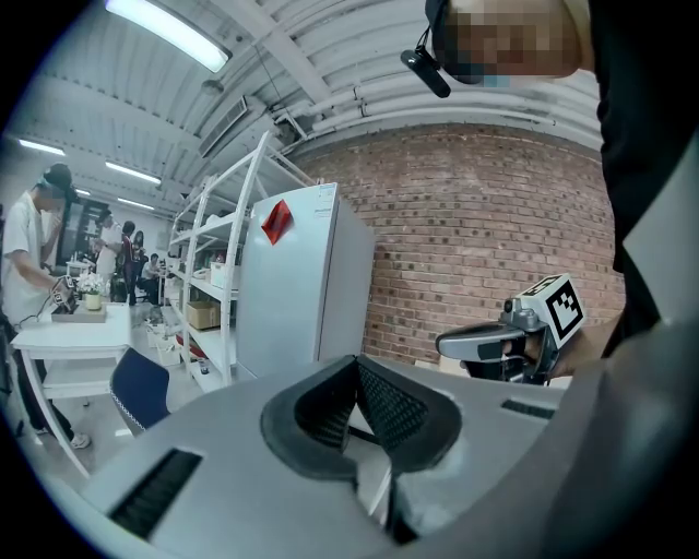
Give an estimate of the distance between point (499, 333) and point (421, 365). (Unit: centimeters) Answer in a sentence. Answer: The estimated distance from point (421, 365) to point (499, 333) is 87.8 cm.
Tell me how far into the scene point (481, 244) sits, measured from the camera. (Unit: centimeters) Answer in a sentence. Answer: Point (481, 244) sits 82.4 cm from the camera.
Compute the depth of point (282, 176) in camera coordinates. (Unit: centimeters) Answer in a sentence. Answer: The camera sees point (282, 176) at a depth of 100.5 cm.
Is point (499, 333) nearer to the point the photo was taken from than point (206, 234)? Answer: Yes
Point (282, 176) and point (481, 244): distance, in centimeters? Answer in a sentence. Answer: The real-world distance between point (282, 176) and point (481, 244) is approximately 136.9 cm.
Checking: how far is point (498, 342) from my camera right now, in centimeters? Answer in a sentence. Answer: In camera coordinates, point (498, 342) has a depth of 14.0 cm.
